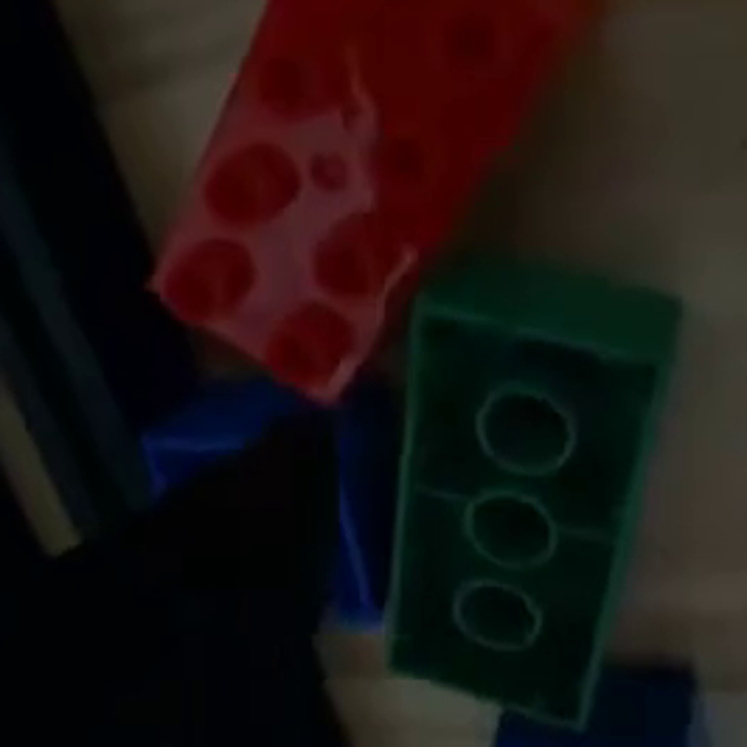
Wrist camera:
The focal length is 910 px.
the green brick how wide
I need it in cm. 3.1 centimeters.
